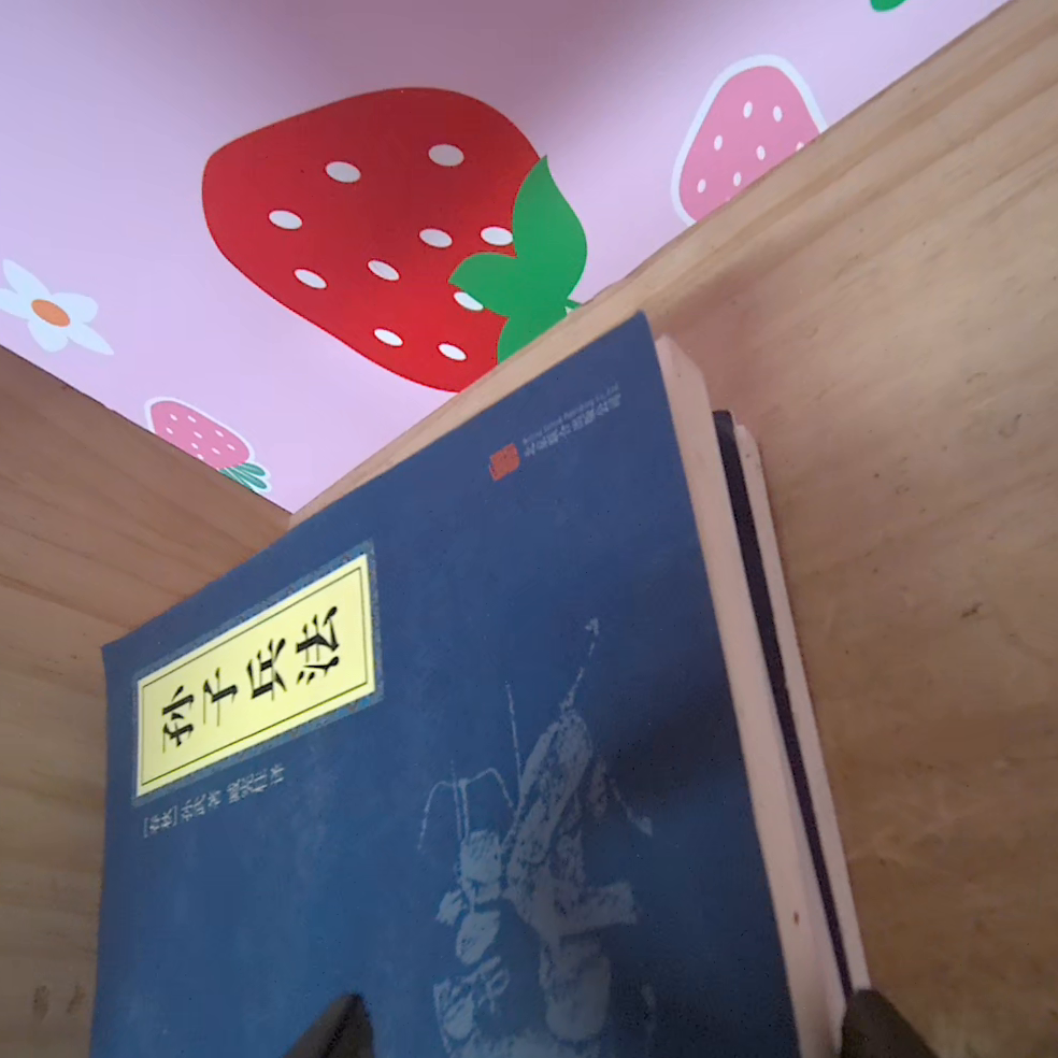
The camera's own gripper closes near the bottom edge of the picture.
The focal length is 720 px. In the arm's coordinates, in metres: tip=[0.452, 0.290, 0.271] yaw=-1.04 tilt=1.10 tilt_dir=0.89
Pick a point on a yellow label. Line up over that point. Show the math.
Yellow label: at (258, 677)
Going straight down, the gripper lands at: (646, 1045)
Error right in the image ≈ -0.097 m
Error up in the image ≈ 0.073 m
Image right, in the arm's axes = (cos(yaw), sin(yaw)) = (cos(-1.04), sin(-1.04)) = (0.506, -0.862)
Image up, in the arm's axes = (-sin(yaw), cos(yaw)) = (0.862, 0.506)
Move = error right · image right + error up · image up = -0.097 · (0.506, -0.862) + 0.073 · (0.862, 0.506) = (0.014, 0.121) m
Target = tip + move = (0.452, 0.290) + (0.014, 0.121) = (0.466, 0.411) m
Distance to move = √(0.014² + 0.121²) = 0.122 m
Lined up already (within 0.02 m)? 0.122 ≥ 0.02, so no
